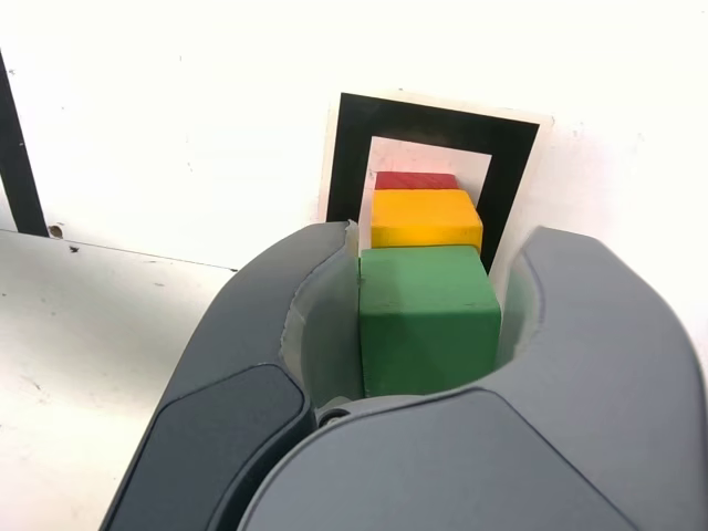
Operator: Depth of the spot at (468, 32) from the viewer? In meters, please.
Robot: Roughly 0.191 m
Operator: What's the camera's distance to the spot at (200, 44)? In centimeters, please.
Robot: Roughly 20.3 cm
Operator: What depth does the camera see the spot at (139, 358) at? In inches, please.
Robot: Roughly 12.2 in
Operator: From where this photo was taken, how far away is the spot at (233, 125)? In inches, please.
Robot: Roughly 8.7 in
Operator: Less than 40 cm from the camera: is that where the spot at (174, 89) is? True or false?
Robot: True
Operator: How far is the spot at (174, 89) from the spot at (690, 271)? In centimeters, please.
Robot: Roughly 29.2 cm
